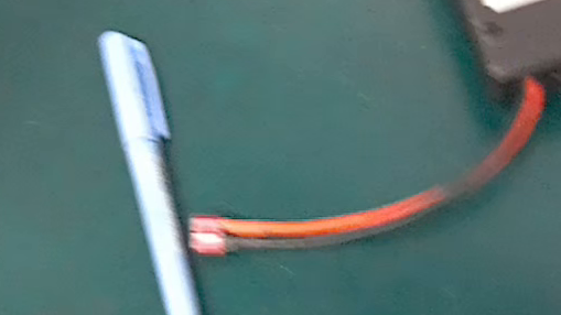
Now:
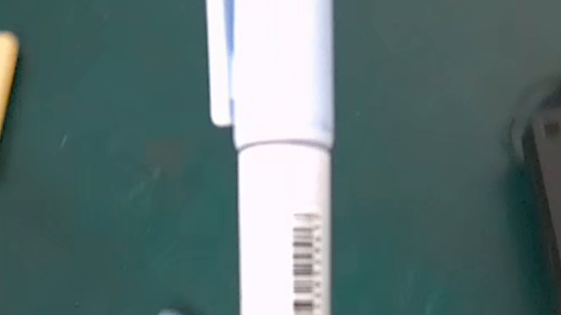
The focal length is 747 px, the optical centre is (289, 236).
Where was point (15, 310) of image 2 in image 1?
out of view
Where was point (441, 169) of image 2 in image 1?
out of view
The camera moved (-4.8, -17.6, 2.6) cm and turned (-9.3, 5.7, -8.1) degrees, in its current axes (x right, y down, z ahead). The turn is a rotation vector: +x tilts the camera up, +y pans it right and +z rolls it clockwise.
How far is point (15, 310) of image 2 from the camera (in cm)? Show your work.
Match in image 1: out of view, so can't triangulate
Estimated depth: about 29.0 cm
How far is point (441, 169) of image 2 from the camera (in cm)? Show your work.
Match in image 1: out of view, so can't triangulate
Estimated depth: about 29.6 cm
